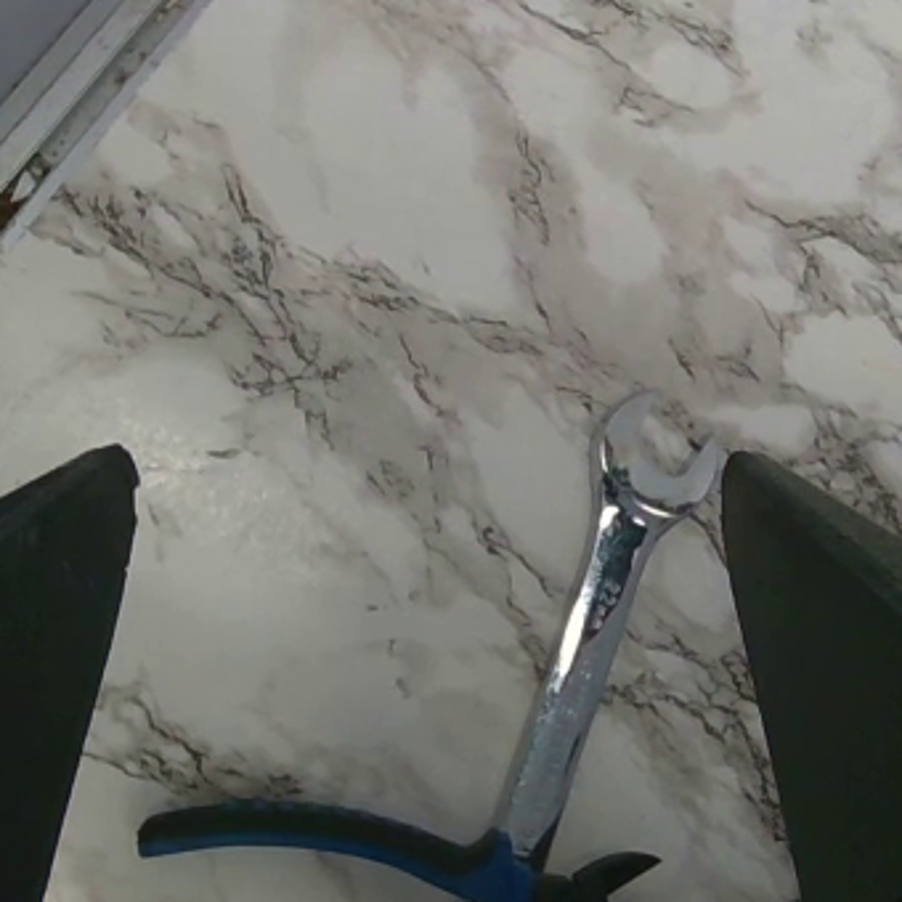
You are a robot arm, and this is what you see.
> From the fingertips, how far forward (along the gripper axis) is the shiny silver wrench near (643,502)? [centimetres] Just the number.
10.3
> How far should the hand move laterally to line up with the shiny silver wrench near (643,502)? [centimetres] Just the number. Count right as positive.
6.4
